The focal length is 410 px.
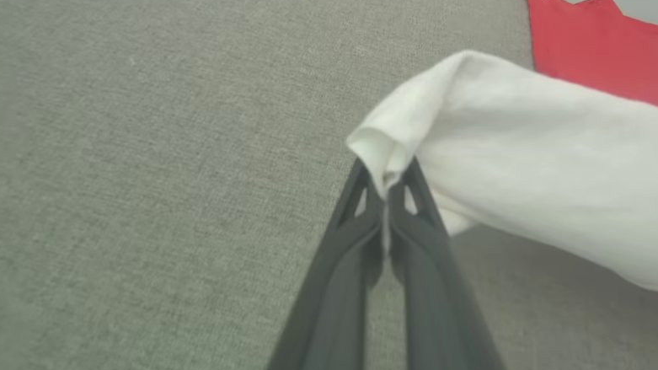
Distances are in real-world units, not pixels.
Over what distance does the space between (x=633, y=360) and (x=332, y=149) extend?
0.158 meters

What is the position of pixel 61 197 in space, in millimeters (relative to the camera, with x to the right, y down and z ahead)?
(-103, 4, 178)

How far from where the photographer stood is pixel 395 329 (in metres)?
0.157

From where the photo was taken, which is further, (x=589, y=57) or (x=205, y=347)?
(x=589, y=57)

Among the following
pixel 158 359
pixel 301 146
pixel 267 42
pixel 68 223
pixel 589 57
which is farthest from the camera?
pixel 589 57

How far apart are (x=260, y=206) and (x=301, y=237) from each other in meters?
0.022

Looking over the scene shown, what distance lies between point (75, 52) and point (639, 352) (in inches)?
11.77

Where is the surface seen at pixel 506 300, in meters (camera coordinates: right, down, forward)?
(0.072, 0.048, 0.164)

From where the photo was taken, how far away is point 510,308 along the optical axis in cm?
16.2

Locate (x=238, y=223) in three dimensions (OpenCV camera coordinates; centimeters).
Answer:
(-3.6, 1.5, 17.7)

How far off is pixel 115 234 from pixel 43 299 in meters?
0.029

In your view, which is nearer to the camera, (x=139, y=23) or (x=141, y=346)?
(x=141, y=346)

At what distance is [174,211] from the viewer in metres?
0.178

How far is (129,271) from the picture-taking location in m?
0.165

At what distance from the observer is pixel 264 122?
20.6 cm

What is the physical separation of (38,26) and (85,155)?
0.335 feet

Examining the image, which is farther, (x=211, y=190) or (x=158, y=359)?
(x=211, y=190)

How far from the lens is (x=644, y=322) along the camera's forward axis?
161 millimetres

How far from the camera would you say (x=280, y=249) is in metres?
0.172

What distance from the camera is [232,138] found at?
0.199m

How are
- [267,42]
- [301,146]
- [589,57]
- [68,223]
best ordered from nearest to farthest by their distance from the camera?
[68,223] → [301,146] → [267,42] → [589,57]

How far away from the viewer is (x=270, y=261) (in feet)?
0.555

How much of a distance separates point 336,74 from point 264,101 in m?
0.045
